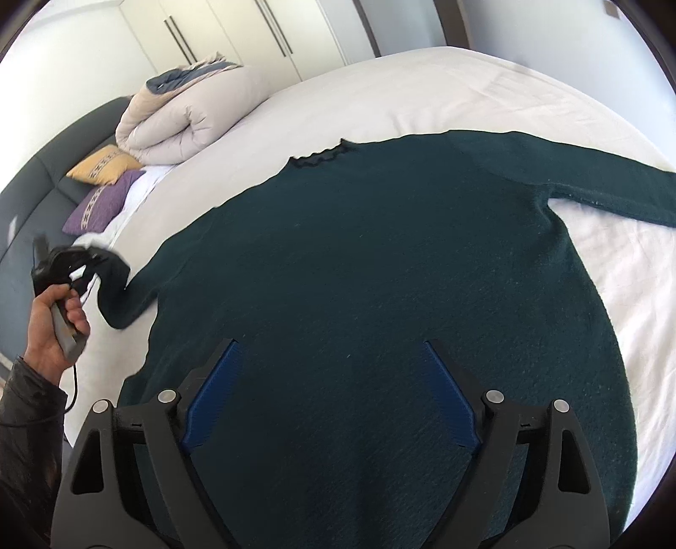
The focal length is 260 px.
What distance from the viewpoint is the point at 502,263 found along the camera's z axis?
0.197m

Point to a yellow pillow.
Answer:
(103, 167)

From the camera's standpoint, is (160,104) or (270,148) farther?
(160,104)

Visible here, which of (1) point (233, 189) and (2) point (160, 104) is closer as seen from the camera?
(1) point (233, 189)

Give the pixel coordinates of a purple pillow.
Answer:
(99,205)

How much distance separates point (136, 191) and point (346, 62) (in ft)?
7.918

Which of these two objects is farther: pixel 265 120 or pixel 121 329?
pixel 265 120

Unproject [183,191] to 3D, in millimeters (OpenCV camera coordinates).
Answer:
(-512, -291, 782)

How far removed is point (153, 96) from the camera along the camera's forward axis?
910 millimetres

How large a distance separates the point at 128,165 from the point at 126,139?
7.85 inches

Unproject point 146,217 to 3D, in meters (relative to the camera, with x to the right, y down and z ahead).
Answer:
(-0.711, -0.222, 0.816)

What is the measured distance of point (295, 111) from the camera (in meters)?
0.861

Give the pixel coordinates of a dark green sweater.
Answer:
[380,262]

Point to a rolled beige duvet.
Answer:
(190, 113)

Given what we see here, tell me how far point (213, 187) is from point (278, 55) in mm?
2420

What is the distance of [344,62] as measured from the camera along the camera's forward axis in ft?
6.903

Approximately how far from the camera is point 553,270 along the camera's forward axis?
169 mm

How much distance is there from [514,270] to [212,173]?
0.865m

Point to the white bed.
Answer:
(422, 93)

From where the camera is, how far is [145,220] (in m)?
0.804

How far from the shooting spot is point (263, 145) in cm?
72.9

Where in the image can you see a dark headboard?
[38, 186]

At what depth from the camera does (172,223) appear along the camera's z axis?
2.118 ft
